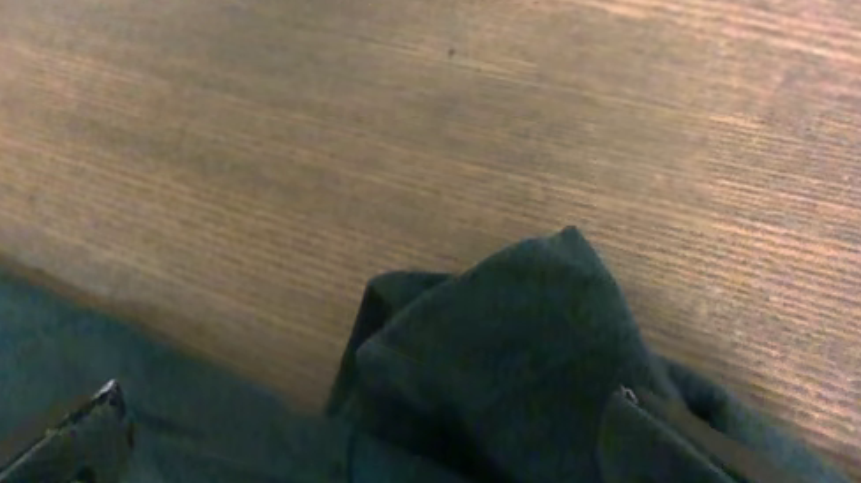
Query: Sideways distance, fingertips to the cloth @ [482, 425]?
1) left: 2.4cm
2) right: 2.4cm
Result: 2)
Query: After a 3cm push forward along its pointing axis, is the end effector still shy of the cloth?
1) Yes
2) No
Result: 2)
